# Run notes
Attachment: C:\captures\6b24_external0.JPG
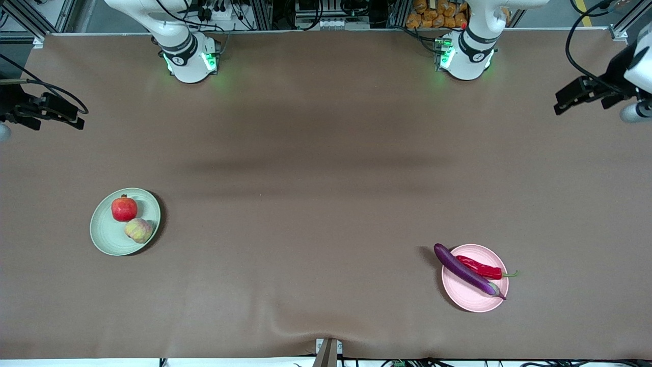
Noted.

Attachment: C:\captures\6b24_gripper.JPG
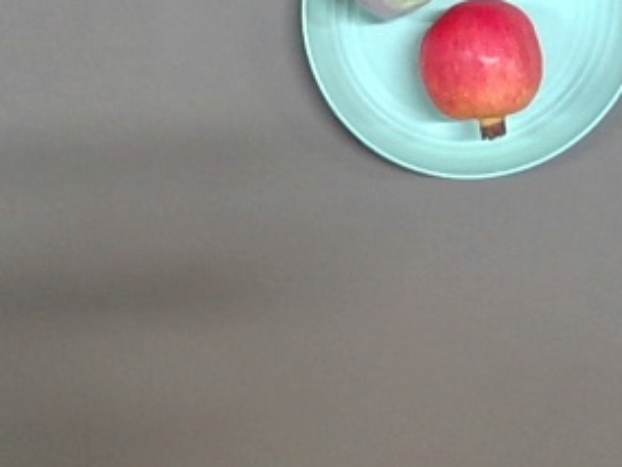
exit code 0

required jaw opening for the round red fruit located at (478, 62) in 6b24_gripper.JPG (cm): 7.6
